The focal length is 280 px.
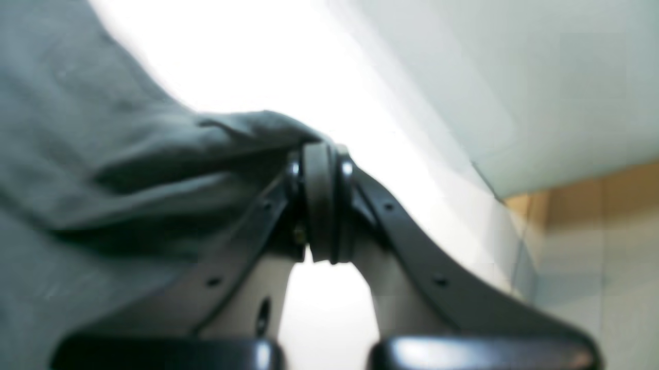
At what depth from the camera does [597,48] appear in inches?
14.10

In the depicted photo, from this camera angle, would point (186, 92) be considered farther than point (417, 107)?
No

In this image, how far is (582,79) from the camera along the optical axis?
1.266 ft

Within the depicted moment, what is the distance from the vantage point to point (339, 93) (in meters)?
0.39

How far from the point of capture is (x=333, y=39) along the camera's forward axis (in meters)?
0.41

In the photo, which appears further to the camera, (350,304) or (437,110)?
(437,110)

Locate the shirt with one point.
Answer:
(128,164)

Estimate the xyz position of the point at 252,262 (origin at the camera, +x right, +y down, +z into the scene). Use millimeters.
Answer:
(-18, 18, 64)

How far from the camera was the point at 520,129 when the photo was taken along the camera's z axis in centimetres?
46.7

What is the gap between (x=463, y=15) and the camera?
421 millimetres

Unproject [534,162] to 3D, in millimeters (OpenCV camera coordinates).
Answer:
(353, -40, 485)

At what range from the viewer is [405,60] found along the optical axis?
1.645ft

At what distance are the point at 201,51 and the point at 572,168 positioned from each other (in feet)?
1.86

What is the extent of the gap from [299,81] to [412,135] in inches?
8.11

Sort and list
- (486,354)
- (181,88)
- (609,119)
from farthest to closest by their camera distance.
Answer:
(609,119) → (181,88) → (486,354)

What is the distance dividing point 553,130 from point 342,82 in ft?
1.13

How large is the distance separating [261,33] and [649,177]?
0.74m

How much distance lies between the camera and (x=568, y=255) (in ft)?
1.75
